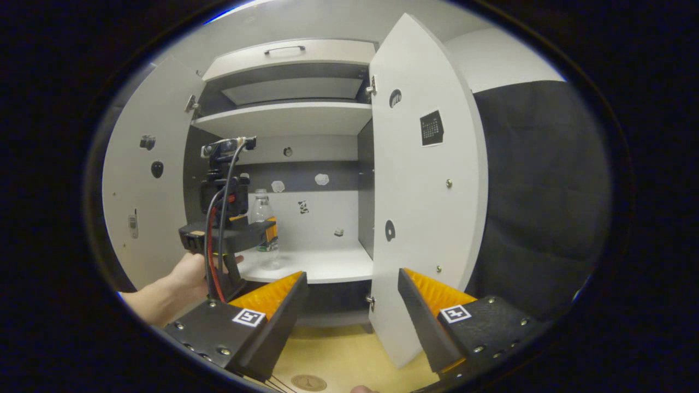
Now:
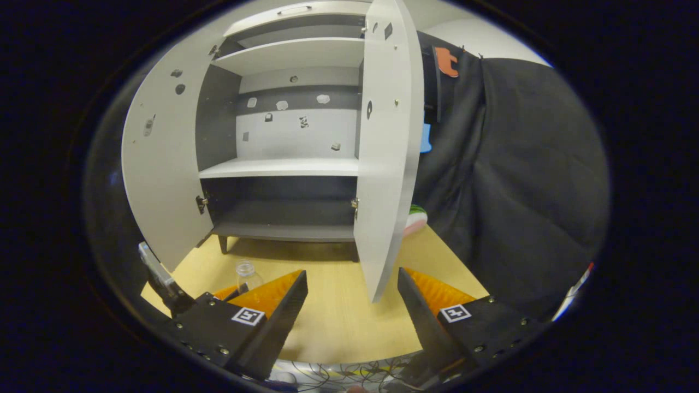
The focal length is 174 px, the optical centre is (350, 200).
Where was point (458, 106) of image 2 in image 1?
hidden
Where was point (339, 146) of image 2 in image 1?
[342, 232]
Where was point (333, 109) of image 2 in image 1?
[333, 192]
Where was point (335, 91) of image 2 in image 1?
[334, 169]
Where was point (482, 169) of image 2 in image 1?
hidden
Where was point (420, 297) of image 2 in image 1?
on the gripper
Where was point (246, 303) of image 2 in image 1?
on the gripper
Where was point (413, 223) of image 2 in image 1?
hidden
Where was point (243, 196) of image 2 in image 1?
hidden
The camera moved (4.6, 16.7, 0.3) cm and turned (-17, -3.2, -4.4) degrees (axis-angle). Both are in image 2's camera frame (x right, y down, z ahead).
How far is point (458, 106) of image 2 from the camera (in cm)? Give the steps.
In image 1: hidden, so can't triangulate
Depth ~ 64.2 cm
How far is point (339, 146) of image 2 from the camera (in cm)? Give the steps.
In image 1: (342, 232)
Lens distortion: too large to triangulate
Depth ~ 61.2 cm
